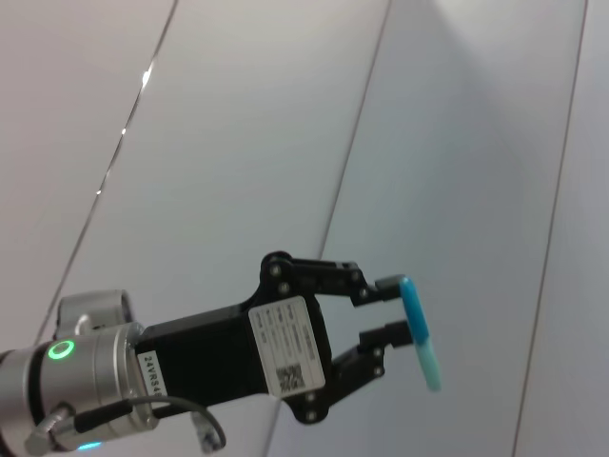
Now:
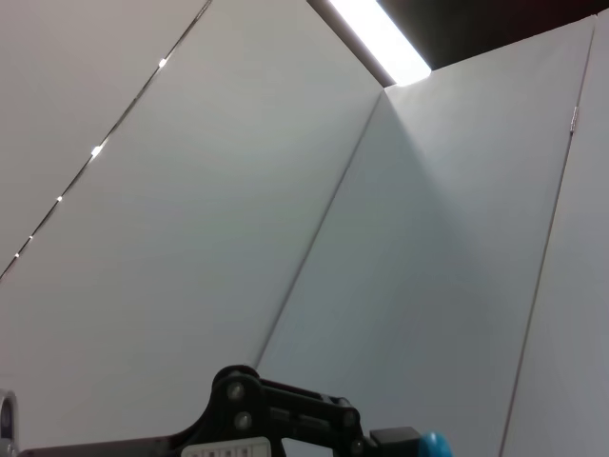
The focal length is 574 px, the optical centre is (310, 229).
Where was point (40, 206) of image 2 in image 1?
[109, 139]
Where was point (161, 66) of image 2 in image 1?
out of view
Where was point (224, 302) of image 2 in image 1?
[283, 198]
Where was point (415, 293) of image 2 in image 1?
[455, 162]
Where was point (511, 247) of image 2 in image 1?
[541, 103]
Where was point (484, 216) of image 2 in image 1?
[514, 77]
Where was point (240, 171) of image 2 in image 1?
[276, 74]
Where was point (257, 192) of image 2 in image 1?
[295, 91]
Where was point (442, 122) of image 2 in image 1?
out of view
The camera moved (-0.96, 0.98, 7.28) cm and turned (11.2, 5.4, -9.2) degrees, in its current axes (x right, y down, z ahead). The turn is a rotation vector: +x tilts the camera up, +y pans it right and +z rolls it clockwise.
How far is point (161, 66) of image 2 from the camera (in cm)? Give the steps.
In image 1: out of view, so can't triangulate
Estimated depth ≈ 82.4 cm
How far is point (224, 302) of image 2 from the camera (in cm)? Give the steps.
In image 1: (283, 198)
Lens distortion: small
With the camera's turn undone = (283, 198) rotated by (-11.2, -5.4, 9.2) degrees = (224, 302)
Shift in x = 224 - 224 = 0 px, too small to triangulate
Estimated depth ≈ 83.3 cm
